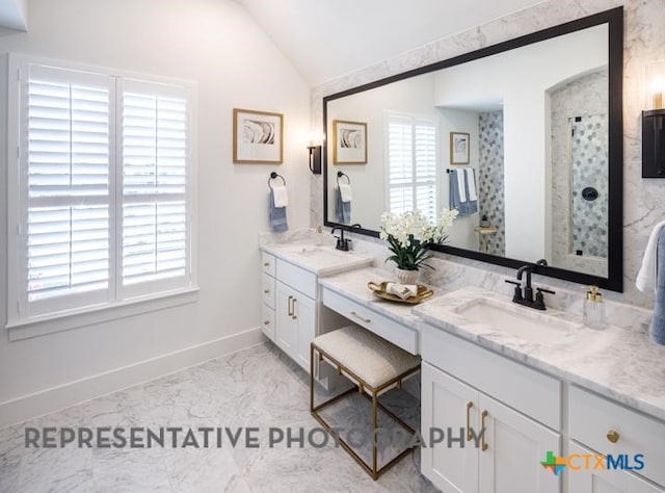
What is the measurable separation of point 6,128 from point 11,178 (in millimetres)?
271

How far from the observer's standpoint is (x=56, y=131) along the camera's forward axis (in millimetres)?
2148

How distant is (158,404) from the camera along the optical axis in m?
2.40

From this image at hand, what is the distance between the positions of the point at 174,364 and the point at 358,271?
1567mm

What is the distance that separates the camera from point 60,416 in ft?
7.46

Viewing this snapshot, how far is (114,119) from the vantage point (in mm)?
2332

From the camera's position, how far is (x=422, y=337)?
1.60 metres

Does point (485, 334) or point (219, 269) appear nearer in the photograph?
point (485, 334)

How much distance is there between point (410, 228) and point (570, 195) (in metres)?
0.81

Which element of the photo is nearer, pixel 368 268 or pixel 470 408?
pixel 470 408

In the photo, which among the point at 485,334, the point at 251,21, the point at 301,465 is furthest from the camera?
the point at 251,21

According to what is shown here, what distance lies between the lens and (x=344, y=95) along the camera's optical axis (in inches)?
111

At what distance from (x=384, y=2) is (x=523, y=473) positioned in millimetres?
2372

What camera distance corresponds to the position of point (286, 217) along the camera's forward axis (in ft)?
10.4

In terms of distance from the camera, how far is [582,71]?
1499mm

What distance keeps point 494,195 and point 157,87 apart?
2248 mm

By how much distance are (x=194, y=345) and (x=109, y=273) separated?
2.78ft

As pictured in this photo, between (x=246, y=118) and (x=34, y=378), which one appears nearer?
(x=34, y=378)

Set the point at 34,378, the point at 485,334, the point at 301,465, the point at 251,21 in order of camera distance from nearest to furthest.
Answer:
the point at 485,334
the point at 301,465
the point at 34,378
the point at 251,21

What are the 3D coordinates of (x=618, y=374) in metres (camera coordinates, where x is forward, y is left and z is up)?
(1.08, -0.84, -0.38)

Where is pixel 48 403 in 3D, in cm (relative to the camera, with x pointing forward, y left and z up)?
(229, 177, -97)

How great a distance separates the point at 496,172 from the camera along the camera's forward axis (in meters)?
1.83

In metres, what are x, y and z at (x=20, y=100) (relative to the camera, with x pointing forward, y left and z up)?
(2.05, 1.74, 0.81)
